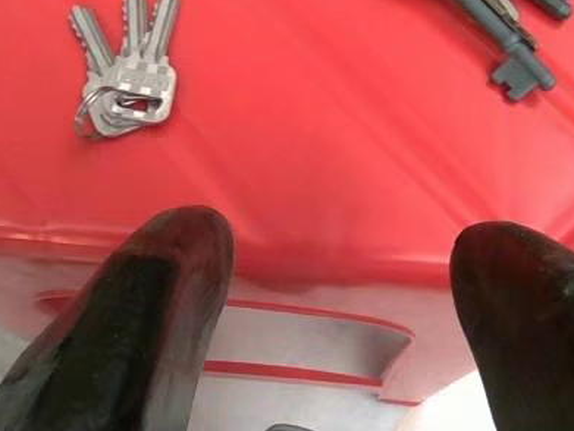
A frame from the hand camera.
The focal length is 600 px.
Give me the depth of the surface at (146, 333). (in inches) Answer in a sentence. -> The distance between the lens and the surface at (146, 333) is 2.5 inches.
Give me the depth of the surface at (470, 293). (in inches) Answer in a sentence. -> The distance between the lens and the surface at (470, 293) is 3.8 inches.
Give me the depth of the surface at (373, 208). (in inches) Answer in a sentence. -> The distance between the lens and the surface at (373, 208) is 6.6 inches.
